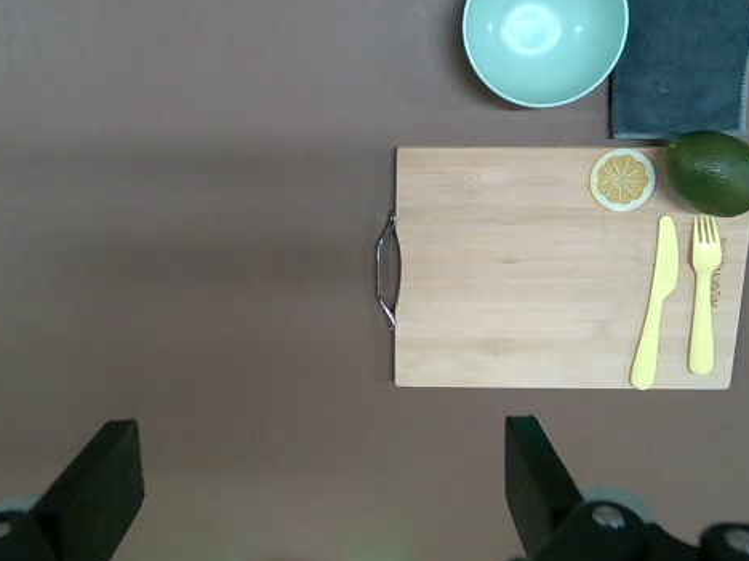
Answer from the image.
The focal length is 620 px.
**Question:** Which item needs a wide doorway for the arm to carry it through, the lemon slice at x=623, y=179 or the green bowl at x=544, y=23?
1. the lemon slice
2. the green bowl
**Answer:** 2.

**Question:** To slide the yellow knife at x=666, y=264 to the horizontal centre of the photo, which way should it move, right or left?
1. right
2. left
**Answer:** 2.

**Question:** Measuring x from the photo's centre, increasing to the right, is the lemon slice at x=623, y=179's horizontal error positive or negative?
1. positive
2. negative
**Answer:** 1.

